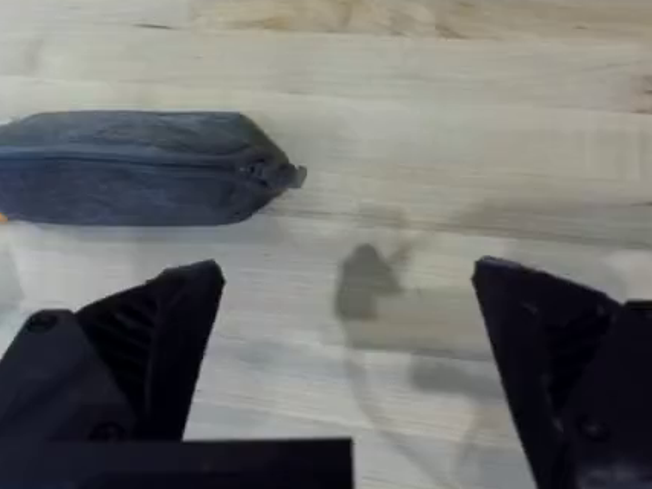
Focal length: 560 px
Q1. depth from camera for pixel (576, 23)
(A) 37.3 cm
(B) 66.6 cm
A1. A

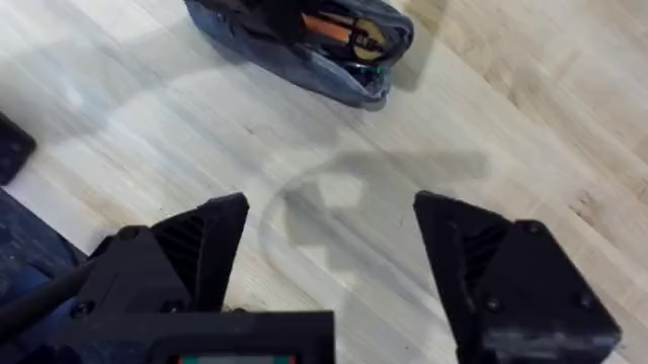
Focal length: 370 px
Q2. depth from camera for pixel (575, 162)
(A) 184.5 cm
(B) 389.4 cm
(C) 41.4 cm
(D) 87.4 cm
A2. C

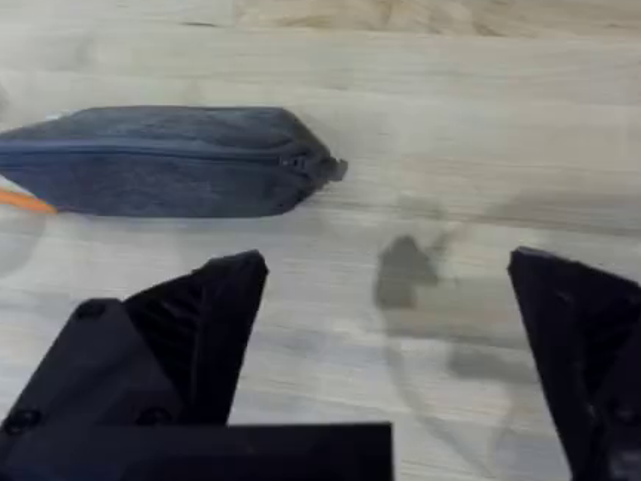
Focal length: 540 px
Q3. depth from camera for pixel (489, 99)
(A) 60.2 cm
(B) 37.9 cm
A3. B

